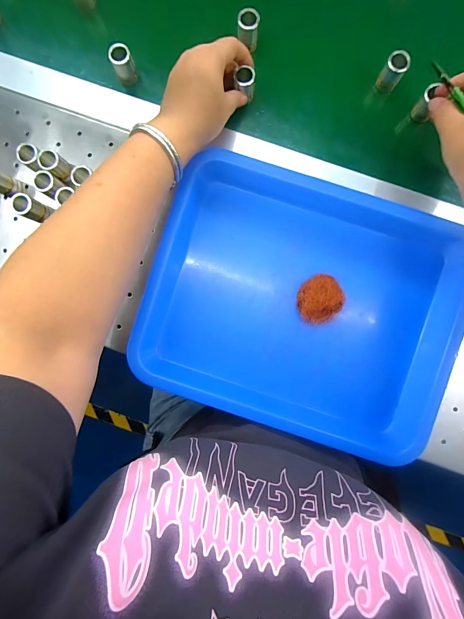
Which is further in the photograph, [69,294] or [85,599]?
[69,294]

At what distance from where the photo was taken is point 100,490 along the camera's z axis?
0.190 meters

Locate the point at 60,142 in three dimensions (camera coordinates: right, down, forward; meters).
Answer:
(-0.200, -0.194, 0.331)

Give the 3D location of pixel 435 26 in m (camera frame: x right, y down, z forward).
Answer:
(0.247, -0.345, 0.347)

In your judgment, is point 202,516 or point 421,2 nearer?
point 202,516

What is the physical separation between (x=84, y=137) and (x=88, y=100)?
0.749 metres

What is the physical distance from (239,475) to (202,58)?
0.357m

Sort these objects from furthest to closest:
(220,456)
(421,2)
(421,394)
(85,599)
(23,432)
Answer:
1. (421,2)
2. (421,394)
3. (220,456)
4. (23,432)
5. (85,599)

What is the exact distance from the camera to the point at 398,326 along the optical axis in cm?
32.7

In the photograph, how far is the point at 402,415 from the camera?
0.309 metres

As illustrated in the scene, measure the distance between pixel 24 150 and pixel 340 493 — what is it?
44.0cm

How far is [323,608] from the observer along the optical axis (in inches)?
6.44

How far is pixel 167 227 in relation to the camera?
30.3 cm

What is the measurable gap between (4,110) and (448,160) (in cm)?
47.6

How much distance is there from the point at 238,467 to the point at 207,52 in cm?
35.9

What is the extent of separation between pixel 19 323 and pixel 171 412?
13.16 inches

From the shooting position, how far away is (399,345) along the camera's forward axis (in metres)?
0.327

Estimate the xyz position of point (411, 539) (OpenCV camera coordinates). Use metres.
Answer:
(0.120, 0.153, 0.190)

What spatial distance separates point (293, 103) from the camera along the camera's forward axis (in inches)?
13.28

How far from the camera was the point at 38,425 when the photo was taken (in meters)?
0.166

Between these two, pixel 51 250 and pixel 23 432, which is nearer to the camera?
pixel 23 432

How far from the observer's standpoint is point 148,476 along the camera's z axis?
0.196 m

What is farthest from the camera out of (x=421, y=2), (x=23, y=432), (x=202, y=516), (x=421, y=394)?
(x=421, y=2)
